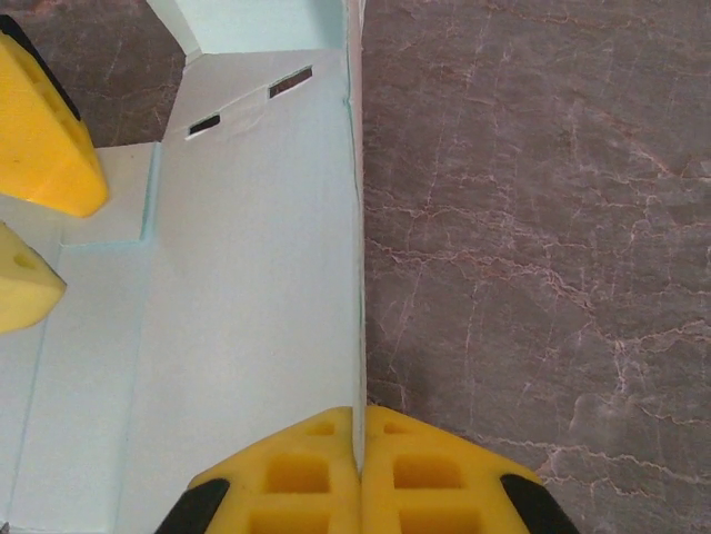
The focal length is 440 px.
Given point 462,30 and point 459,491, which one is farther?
point 462,30

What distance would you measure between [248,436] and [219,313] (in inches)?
1.74

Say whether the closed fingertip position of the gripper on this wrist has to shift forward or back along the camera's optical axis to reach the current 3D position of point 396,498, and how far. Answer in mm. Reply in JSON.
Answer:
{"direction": "back", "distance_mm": 34}

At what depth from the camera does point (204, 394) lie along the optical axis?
0.15m

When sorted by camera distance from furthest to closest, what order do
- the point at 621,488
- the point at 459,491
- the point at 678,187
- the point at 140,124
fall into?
the point at 140,124 > the point at 678,187 > the point at 621,488 > the point at 459,491

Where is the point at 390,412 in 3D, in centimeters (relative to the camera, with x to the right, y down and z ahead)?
(0.6, 3.0, 8.7)

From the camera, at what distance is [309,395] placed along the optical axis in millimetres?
145

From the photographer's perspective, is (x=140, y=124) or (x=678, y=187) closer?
(x=678, y=187)

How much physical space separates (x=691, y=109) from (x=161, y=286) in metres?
0.22

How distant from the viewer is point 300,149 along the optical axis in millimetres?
170

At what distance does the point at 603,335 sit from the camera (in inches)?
6.13

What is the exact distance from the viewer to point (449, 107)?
183 mm

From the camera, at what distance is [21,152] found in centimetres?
15.7

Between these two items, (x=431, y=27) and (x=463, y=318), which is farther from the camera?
(x=431, y=27)

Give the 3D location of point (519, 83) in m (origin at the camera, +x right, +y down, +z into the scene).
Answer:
(0.068, -0.076, 0.184)

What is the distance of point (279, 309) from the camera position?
0.507 ft

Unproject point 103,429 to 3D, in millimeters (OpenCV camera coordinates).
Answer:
(-92, 60, 154)

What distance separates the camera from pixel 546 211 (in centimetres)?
16.9

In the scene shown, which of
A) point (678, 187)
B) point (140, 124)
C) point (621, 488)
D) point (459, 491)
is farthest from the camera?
point (140, 124)

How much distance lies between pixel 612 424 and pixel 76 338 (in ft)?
0.65

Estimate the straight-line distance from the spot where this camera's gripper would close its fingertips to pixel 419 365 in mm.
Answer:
67

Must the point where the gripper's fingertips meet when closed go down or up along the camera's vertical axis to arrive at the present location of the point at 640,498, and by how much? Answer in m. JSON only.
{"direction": "down", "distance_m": 0.042}

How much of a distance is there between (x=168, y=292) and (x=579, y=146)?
0.17 m

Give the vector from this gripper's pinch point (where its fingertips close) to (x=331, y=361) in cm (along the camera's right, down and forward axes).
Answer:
(-1.0, -0.2, 5.3)

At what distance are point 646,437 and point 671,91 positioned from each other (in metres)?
0.14

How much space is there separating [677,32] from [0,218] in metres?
0.30

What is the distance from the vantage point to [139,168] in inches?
7.11
